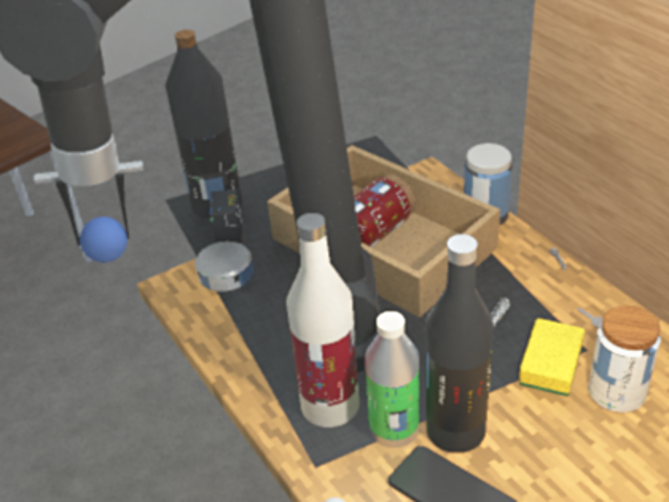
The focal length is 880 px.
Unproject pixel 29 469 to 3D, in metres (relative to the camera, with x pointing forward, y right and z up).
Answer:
(2.241, -0.772, -0.553)

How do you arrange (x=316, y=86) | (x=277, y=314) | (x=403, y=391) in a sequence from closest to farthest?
1. (x=316, y=86)
2. (x=403, y=391)
3. (x=277, y=314)

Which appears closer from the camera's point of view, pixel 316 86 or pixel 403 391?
pixel 316 86

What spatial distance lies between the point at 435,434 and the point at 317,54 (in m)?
0.47

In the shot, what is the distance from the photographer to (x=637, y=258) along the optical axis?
1.56 m

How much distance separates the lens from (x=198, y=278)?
1.35 metres

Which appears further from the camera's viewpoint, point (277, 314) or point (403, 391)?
point (277, 314)

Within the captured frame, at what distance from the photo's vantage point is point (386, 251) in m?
1.38

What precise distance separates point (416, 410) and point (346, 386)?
0.09 meters

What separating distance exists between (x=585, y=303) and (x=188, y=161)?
2.148 feet

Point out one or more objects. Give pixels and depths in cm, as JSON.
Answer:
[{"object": "ball", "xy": [102, 239], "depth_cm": 107.2}, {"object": "bottle", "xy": [322, 332], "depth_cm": 100.8}, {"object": "jar", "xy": [489, 177], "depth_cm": 133.8}, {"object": "can", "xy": [223, 266], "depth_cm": 132.1}]

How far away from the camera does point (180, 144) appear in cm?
140.1

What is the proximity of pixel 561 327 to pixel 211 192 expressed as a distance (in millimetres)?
608

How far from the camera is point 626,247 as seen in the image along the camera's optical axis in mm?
1579

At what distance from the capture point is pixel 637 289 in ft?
5.24

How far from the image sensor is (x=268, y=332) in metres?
1.26

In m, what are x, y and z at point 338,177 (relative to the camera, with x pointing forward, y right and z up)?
(1.019, 0.005, 0.085)

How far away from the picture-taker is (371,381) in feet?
3.35
